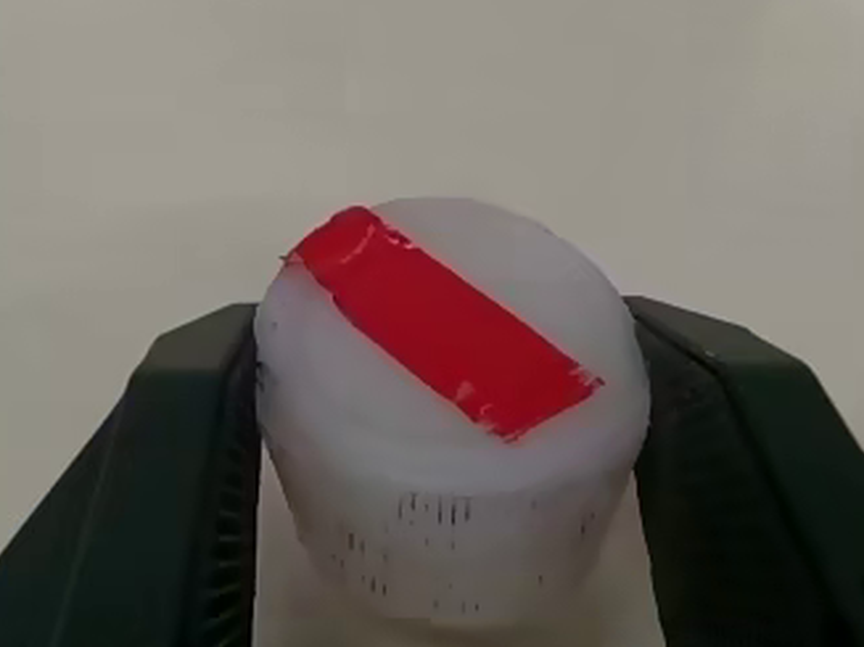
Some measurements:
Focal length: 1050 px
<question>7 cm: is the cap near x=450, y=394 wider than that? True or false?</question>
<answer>False.</answer>
